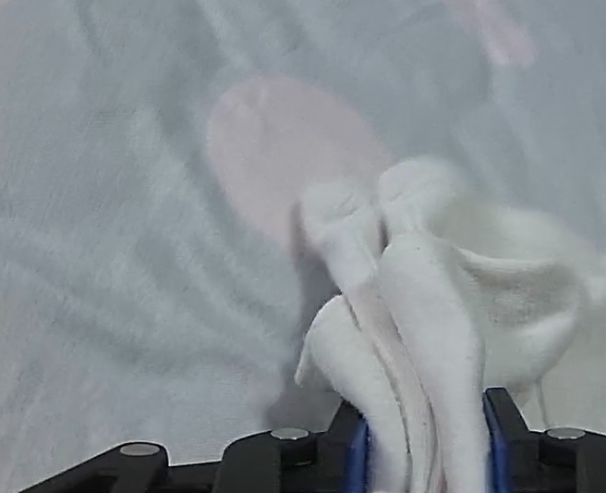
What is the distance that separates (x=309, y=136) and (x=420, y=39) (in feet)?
0.338

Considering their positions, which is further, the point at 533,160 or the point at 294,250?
the point at 533,160

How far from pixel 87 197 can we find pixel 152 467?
0.104 meters

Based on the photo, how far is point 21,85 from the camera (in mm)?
189

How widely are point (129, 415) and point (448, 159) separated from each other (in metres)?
0.157

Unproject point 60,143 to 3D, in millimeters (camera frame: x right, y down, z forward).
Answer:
(-70, -28, 185)

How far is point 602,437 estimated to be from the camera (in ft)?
0.317

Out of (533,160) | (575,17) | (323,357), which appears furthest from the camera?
(575,17)

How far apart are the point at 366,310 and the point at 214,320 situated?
44mm

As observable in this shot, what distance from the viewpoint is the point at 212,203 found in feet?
0.648

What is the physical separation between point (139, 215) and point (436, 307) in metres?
0.086

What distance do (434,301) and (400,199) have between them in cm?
5.5

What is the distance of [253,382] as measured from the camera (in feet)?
0.561

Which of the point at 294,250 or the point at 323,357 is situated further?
the point at 294,250

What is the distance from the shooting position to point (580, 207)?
27.7 cm

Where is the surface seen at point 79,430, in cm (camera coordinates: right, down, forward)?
(-5.1, 4.1, 14.5)

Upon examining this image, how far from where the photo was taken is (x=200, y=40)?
0.234 m

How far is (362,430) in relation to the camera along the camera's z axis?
121mm

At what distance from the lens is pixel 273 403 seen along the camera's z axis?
169 mm

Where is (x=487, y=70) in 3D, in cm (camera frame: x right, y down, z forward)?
(8.6, -8.4, 31.1)

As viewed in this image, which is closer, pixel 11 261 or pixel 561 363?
pixel 11 261

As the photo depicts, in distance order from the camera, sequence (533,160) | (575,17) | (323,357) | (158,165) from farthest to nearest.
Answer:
1. (575,17)
2. (533,160)
3. (158,165)
4. (323,357)

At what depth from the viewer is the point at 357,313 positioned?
15.4 centimetres
